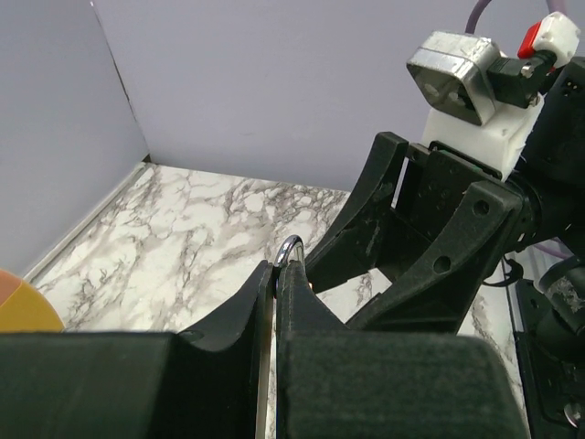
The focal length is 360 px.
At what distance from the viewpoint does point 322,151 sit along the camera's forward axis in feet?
2.323

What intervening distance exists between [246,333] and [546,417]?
0.468 metres

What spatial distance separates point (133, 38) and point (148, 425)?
2.561 feet

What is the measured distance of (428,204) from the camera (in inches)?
8.19

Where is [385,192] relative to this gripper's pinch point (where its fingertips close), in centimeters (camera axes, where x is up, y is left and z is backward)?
(3.8, -6.2, -7.1)

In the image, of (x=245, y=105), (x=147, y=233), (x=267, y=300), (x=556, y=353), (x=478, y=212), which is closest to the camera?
(x=267, y=300)

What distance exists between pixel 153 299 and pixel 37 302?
0.185m

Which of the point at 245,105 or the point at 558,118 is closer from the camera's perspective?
the point at 558,118

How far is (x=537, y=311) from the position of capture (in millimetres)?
483

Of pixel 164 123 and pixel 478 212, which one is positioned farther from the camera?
pixel 164 123

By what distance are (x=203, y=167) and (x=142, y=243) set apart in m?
0.273

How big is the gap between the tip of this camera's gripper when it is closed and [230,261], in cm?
44.6

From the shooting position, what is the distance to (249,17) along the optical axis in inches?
22.77

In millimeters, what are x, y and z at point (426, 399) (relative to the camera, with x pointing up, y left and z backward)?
(-15, -11, -30)

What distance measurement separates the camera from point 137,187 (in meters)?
0.737

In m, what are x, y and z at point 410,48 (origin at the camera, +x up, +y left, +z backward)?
(0.268, -0.175, -0.541)

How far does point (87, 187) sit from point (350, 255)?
631 mm

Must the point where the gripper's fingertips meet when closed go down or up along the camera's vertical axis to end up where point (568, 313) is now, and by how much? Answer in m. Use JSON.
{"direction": "down", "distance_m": 0.075}

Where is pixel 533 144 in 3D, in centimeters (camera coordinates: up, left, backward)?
(4.2, -12.5, -18.7)

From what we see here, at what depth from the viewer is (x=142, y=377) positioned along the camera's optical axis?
0.031 metres

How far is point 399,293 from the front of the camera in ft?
0.602

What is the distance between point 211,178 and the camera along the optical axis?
0.749 m

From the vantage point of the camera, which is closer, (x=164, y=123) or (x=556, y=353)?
(x=556, y=353)

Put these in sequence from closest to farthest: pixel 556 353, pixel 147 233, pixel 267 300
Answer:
1. pixel 267 300
2. pixel 556 353
3. pixel 147 233

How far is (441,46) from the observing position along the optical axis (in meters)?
0.170

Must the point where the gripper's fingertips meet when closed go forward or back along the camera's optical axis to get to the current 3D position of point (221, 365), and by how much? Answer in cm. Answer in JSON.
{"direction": "back", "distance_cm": 10.5}

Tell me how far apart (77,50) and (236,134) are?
12.09 inches
